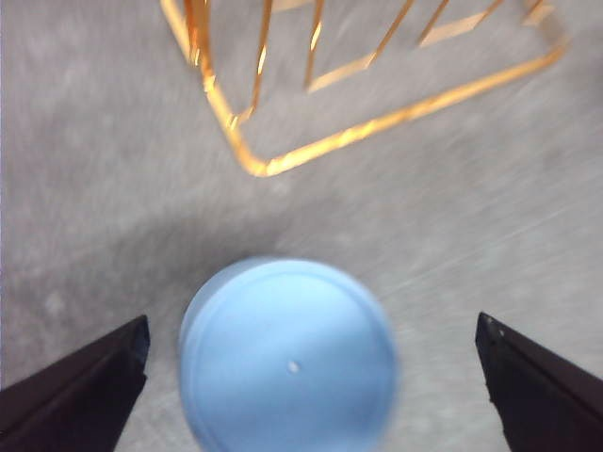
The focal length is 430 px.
I want to know how far the spot at (93, 201) is from the camera.
1) 42 cm
2) 22 cm
Answer: 2
Depth to the spot at (225, 347), please.
1) 18 cm
2) 7 cm
3) 11 cm
Answer: 3
What is the true 3D distance from the spot at (225, 347) to the spot at (93, 201)?
1) 7 cm
2) 15 cm
3) 31 cm
Answer: 2
Tell me how far into the scene the spot at (431, 252) sits, measured from the camera.
1) 16 cm
2) 24 cm
Answer: 2
Find the distance between the spot at (217, 290) and the camera.
1) 6 cm
2) 2 cm
3) 11 cm
4) 3 cm
Answer: 3
From where this photo was taken, how far away is the spot at (345, 178)?
1) 48 cm
2) 25 cm
Answer: 2
